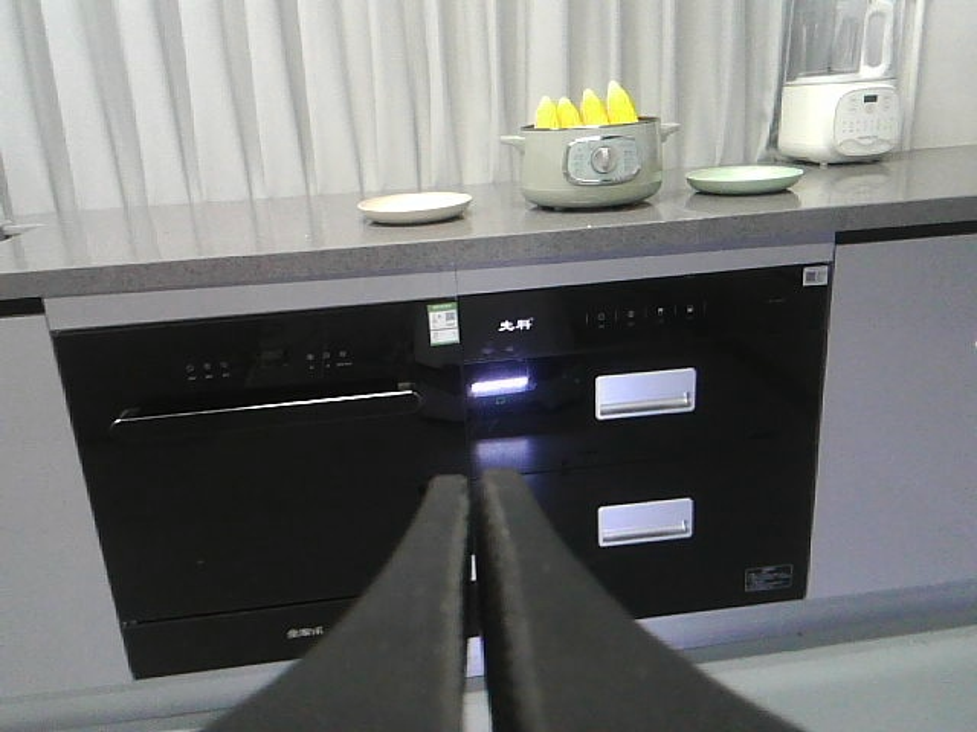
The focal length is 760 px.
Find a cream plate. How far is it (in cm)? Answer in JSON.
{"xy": [414, 208], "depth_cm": 132.8}
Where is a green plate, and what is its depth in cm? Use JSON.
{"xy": [744, 179], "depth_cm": 128.5}
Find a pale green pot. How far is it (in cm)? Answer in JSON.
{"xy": [591, 166], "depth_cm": 118.7}
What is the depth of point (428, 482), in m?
1.22
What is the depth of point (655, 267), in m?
1.15
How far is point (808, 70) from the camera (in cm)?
165.8
